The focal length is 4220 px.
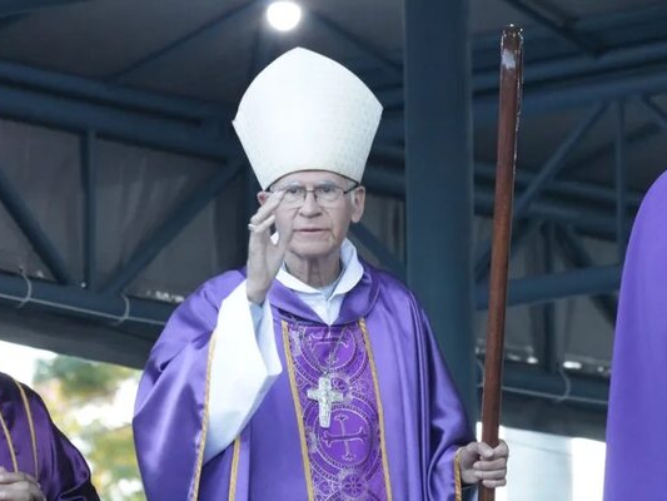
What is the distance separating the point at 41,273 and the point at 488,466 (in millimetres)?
12096

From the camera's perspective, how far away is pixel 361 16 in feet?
66.2

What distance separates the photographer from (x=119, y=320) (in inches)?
852

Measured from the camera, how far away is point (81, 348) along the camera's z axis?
2172 centimetres

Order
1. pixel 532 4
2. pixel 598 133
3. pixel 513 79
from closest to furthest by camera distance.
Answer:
1. pixel 513 79
2. pixel 532 4
3. pixel 598 133

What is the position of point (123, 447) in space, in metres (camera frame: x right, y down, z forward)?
(-1.91, 1.79, 38.40)

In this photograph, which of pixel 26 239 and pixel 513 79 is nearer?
pixel 513 79

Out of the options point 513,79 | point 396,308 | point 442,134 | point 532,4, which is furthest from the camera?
point 532,4

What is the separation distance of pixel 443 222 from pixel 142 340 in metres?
5.65

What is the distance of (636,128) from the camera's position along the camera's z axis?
76.0ft

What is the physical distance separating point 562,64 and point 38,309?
116 inches

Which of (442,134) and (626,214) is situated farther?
(626,214)

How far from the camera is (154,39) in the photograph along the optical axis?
2076 centimetres

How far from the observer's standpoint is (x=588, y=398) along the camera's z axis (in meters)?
25.5

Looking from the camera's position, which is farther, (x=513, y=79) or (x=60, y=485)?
(x=60, y=485)

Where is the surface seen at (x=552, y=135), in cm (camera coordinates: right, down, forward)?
(122, -64, 2352)

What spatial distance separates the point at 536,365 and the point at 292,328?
15569 millimetres

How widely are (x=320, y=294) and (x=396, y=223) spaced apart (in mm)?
13979

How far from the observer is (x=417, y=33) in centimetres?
1685

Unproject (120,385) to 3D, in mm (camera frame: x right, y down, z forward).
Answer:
(-1949, 1232, 38668)

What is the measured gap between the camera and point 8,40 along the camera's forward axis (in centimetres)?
2037

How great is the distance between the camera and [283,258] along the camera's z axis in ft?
30.4

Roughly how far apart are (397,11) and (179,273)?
3275mm
